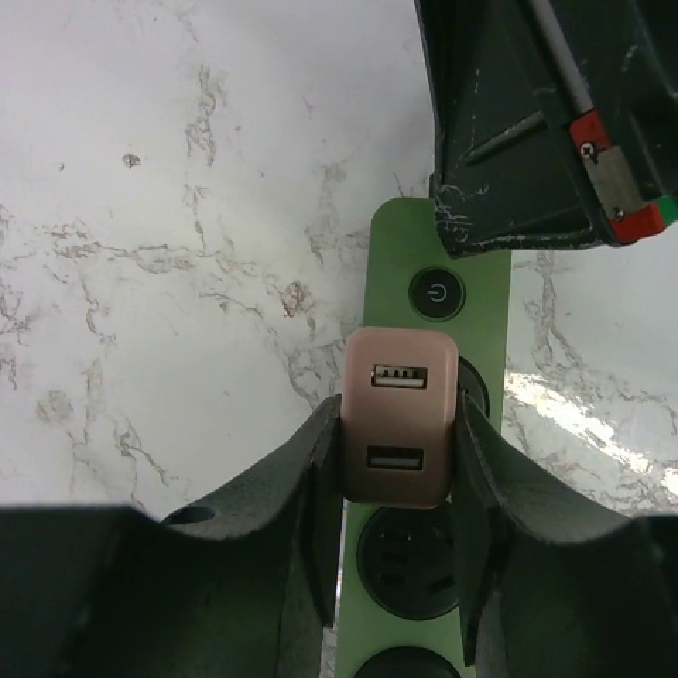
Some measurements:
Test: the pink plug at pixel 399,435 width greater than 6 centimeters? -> nope
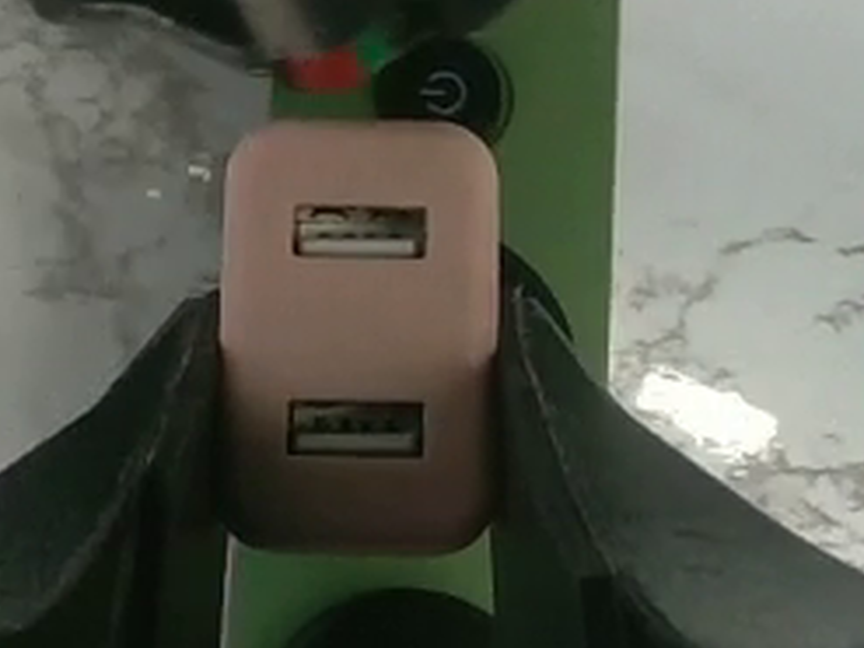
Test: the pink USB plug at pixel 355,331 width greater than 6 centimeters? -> nope
